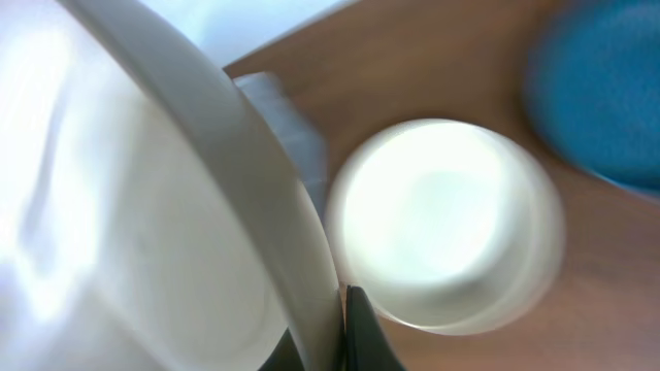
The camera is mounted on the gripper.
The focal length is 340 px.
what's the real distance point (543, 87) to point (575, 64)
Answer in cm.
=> About 3.4 cm, straight-line.
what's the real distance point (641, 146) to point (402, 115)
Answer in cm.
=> About 22.6 cm, straight-line.
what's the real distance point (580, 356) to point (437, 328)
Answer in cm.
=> About 11.9 cm, straight-line.
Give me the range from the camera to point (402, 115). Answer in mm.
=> It's about 413 mm away.
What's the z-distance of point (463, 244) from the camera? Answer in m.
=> Depth: 0.348 m.
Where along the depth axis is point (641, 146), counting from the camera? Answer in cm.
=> The camera is 29.3 cm from point (641, 146).
